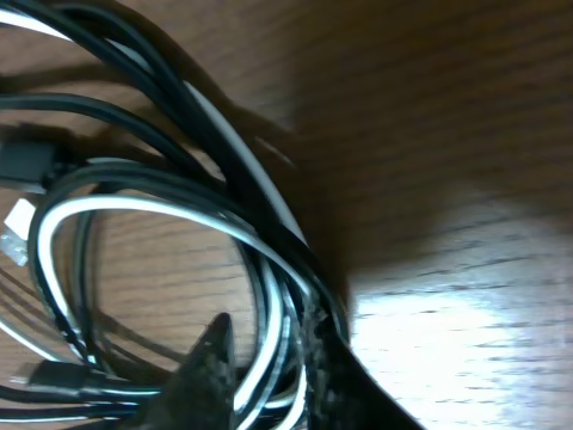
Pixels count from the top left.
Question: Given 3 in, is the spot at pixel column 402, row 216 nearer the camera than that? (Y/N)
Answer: N

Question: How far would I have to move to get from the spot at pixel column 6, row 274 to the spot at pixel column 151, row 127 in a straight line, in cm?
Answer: 10.2 cm

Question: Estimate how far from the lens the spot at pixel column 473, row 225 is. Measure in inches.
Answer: 3.4 in

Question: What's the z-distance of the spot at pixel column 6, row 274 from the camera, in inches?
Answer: 5.7 in

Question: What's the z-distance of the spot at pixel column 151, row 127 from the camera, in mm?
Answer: 95 mm

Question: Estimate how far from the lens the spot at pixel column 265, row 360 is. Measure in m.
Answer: 0.109 m

